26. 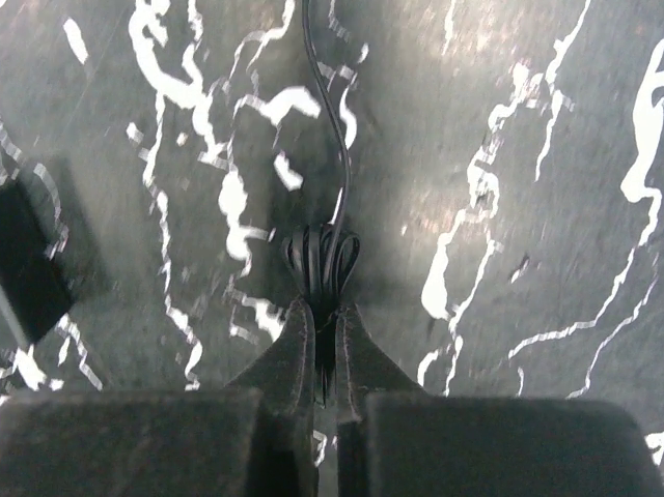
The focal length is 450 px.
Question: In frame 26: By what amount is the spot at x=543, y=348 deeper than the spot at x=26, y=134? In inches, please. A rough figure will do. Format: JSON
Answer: {"answer_in": 1}

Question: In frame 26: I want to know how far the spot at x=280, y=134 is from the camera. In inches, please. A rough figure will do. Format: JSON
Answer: {"answer_in": 5}

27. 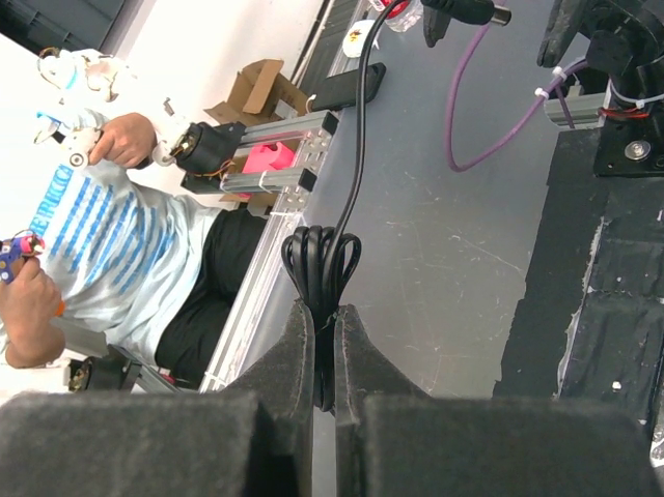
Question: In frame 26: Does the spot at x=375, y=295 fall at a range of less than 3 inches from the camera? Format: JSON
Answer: {"answer": false}

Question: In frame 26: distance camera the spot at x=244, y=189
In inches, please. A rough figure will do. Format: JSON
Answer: {"answer_in": 6}

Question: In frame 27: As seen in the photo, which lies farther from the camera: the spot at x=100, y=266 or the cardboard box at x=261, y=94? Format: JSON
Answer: {"answer": "cardboard box at x=261, y=94"}

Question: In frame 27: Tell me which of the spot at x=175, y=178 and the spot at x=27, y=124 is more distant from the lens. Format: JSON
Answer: {"answer": "spot at x=175, y=178"}

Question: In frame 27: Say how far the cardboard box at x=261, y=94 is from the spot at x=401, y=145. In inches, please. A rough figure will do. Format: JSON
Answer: {"answer_in": 61}

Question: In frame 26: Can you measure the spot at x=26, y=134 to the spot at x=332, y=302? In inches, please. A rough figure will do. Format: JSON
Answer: {"answer_in": 4}

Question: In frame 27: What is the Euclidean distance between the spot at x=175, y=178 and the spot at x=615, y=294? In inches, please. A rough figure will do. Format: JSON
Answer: {"answer_in": 40}

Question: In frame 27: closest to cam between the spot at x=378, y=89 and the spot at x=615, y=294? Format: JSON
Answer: {"answer": "spot at x=615, y=294"}

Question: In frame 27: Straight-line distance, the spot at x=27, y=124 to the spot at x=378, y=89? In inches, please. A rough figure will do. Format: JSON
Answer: {"answer_in": 27}

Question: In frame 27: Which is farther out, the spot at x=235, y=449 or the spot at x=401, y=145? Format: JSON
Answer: {"answer": "spot at x=401, y=145"}

